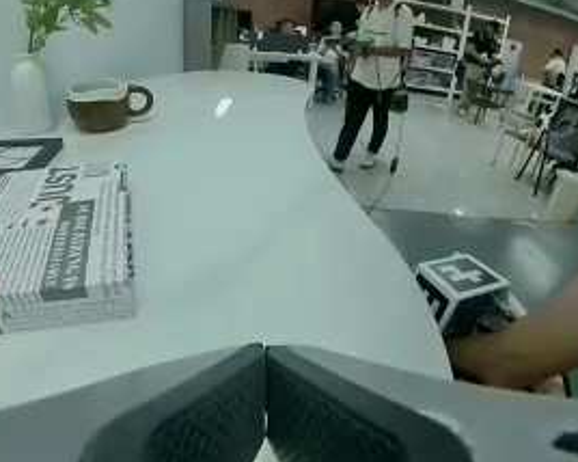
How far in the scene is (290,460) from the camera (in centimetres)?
10.1

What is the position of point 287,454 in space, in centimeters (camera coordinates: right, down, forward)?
(0.1, 7.6, 10.2)

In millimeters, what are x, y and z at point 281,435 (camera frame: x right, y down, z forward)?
(-2, 70, 104)

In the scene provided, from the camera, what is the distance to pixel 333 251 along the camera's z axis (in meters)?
0.284

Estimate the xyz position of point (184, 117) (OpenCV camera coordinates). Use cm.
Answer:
(-18.2, -19.7, 52.9)

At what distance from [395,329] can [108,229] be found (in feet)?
0.697

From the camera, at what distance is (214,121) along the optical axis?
528 mm

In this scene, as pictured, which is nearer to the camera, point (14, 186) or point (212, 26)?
point (14, 186)

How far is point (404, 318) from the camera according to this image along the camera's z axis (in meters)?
0.231

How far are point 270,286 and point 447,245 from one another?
160.9cm

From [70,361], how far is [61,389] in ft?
0.061

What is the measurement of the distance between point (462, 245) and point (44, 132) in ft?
5.891

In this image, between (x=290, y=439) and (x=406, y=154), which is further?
(x=406, y=154)

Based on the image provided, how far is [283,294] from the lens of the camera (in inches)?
9.34

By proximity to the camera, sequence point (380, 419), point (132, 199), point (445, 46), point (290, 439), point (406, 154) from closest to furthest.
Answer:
point (380, 419)
point (290, 439)
point (132, 199)
point (406, 154)
point (445, 46)

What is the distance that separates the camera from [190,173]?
369mm

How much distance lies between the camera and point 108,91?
0.416m

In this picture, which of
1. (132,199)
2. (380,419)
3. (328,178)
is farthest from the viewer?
(328,178)

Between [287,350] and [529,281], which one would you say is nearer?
[287,350]

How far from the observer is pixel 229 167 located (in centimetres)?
39.2

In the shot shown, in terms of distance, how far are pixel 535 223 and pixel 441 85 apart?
13.621 ft

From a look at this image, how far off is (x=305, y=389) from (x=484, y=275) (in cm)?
26.7

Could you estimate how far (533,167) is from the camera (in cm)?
306.3
